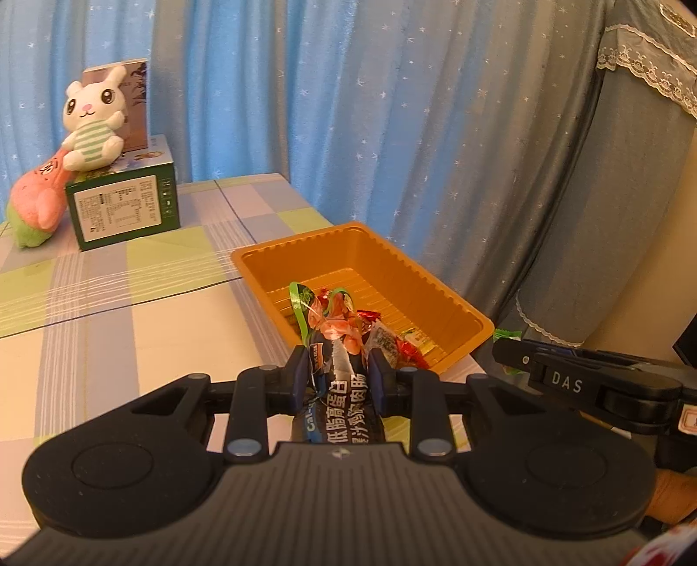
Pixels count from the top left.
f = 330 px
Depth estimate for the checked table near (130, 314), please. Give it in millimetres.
367 mm
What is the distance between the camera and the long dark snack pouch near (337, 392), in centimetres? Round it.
13 cm
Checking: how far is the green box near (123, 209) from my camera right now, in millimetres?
458 mm
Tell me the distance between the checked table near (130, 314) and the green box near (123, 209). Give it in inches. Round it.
8 in
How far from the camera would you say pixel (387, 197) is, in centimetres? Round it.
102 cm
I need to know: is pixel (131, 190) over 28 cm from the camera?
Yes
